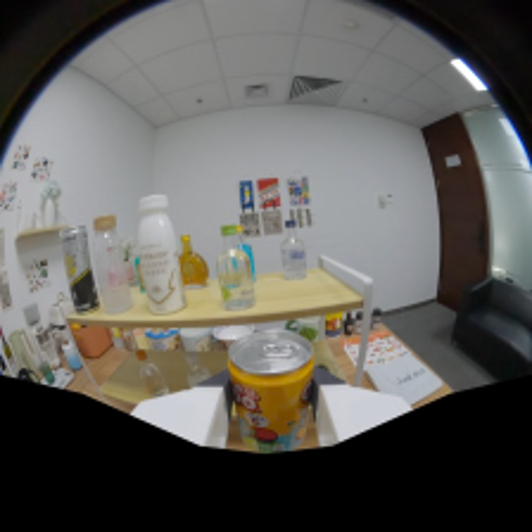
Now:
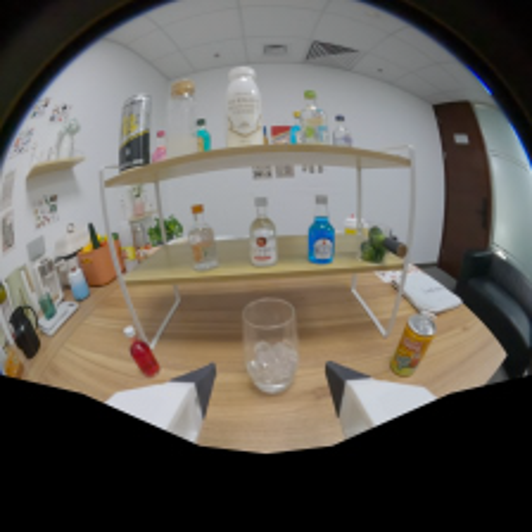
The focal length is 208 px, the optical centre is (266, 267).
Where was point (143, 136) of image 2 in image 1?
[86, 277]
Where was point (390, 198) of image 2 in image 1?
[383, 242]
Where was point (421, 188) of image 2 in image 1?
[415, 225]
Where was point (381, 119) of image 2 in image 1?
[369, 158]
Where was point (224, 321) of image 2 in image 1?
hidden
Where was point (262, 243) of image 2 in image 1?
hidden
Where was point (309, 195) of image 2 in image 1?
hidden
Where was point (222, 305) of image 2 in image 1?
hidden
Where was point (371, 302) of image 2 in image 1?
hidden
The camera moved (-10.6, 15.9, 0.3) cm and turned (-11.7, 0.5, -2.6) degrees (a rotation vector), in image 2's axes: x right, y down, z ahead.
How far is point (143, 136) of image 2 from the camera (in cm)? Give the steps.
In image 1: (86, 277)
Lens distortion: too large to triangulate
Depth by eye ≈ 22.5 cm
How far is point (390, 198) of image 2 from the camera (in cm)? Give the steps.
In image 1: (383, 242)
Lens distortion: too large to triangulate
Depth by eye ≈ 199.3 cm
